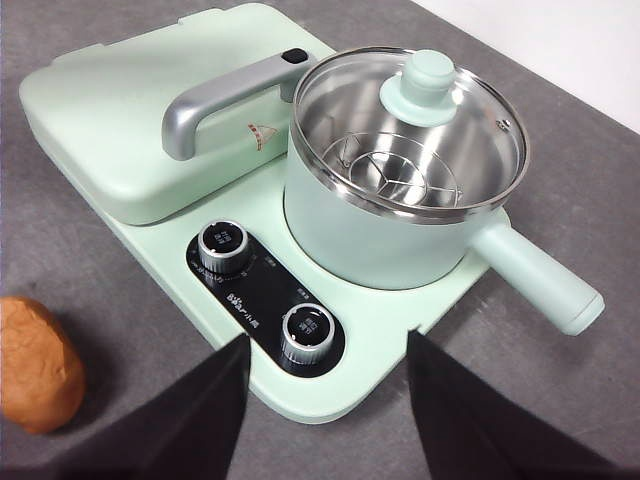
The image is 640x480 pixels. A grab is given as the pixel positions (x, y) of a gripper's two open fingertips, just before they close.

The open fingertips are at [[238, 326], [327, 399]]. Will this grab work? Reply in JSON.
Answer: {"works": false, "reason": "slips"}

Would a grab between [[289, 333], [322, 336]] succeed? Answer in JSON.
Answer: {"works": false, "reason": "too_narrow"}

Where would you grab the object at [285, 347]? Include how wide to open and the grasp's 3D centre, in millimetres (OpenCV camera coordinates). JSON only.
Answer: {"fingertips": [[265, 325], [346, 349]], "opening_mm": 54, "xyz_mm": [-14, 64, 288]}

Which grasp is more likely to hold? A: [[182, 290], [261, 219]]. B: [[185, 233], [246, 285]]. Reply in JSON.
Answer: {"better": "B", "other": "blocked"}

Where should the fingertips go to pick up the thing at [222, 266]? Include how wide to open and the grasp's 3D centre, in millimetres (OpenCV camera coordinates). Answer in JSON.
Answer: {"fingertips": [[197, 214], [249, 295]], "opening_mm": 77, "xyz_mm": [-74, 10, 315]}

